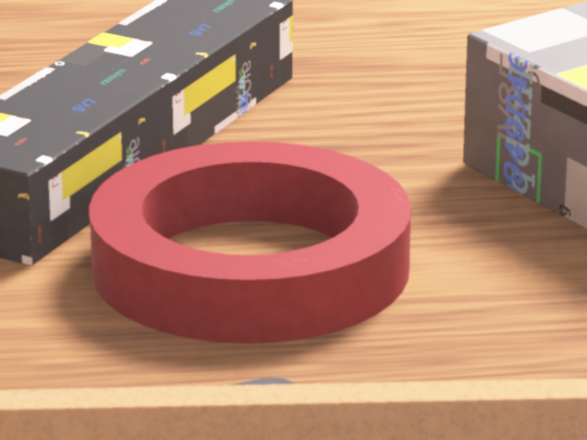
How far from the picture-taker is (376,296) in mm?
852

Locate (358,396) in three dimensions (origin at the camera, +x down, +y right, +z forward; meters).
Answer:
(0.040, 0.015, 0.564)

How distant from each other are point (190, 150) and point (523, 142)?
124 millimetres

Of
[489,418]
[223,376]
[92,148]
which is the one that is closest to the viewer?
[489,418]

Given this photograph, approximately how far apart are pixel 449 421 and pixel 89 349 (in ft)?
0.945

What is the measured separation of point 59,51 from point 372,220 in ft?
0.827

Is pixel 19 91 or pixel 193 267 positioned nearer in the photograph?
pixel 193 267

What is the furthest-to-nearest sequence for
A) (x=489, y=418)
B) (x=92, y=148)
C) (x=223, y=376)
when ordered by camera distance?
(x=92, y=148) > (x=223, y=376) > (x=489, y=418)

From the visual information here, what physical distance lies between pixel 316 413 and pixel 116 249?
294mm

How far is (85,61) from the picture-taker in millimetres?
966

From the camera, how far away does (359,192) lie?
888mm

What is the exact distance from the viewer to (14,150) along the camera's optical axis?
89.1 centimetres

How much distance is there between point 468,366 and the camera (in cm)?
82.3

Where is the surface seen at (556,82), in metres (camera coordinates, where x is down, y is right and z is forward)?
(-0.050, 0.095, 0.908)

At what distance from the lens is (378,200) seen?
88.2 centimetres

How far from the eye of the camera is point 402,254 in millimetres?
863

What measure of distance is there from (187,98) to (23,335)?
0.158m

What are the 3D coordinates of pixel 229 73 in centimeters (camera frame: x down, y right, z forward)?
(-5.8, -2.5, 99.3)

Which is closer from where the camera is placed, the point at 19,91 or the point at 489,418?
the point at 489,418

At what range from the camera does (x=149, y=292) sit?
0.841 meters

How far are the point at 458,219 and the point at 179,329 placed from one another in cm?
13.4

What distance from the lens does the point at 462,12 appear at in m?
1.115
